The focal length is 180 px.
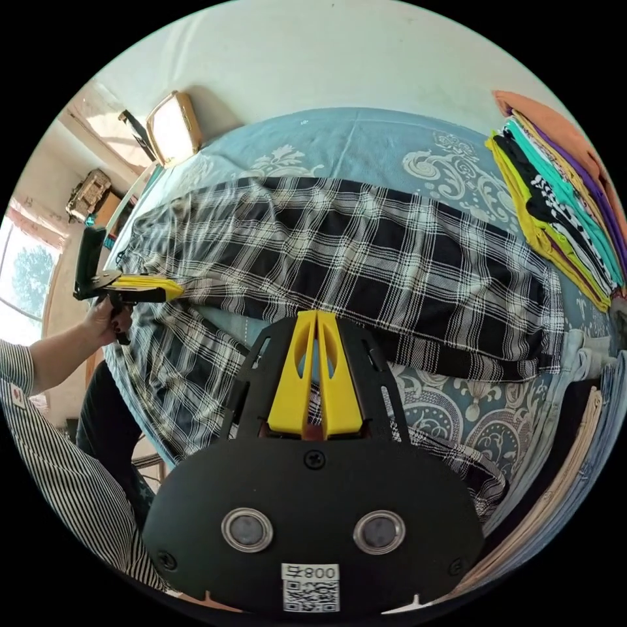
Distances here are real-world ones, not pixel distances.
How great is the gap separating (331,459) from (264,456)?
20mm

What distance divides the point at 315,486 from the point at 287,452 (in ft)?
0.043

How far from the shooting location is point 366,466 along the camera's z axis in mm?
43

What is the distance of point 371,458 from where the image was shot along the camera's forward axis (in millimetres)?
45

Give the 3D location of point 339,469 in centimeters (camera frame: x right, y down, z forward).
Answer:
(0.8, 4.2, 4.3)

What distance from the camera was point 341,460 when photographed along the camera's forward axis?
45 millimetres

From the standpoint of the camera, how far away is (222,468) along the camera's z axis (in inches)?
1.59

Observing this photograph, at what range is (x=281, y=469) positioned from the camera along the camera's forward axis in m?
0.042

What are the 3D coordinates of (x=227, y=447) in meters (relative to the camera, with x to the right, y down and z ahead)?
(-0.027, 0.040, 0.046)

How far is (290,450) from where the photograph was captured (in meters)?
0.047

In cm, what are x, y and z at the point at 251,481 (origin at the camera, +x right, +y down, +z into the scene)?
(-1.7, 4.5, 3.8)

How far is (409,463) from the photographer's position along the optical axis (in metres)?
0.042

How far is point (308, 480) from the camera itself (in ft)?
0.131

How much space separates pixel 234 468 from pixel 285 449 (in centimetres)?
1.7

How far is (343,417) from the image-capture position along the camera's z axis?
2.51 inches
